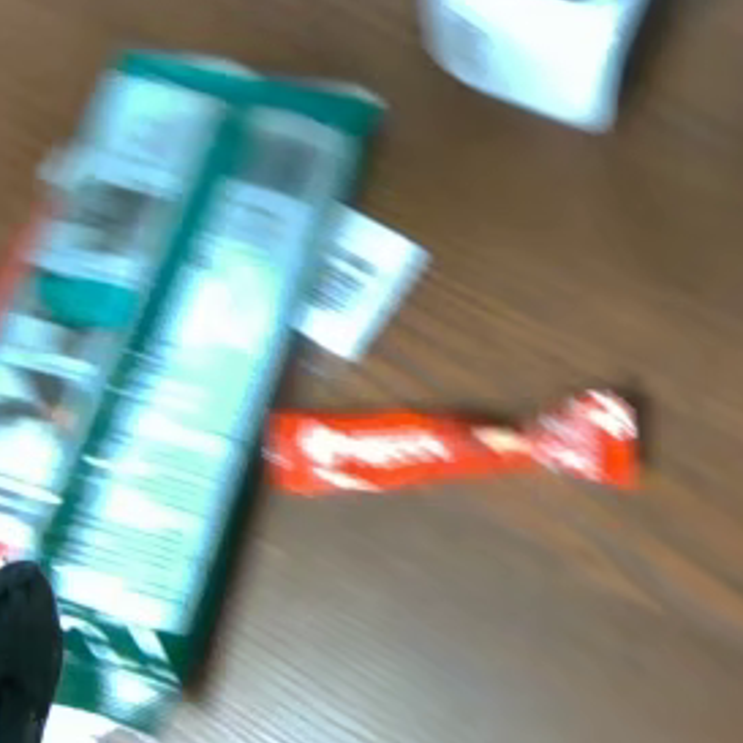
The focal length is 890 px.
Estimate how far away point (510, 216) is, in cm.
41.7
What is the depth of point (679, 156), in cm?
41.4
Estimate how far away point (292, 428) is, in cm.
39.0
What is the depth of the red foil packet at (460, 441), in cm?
39.0
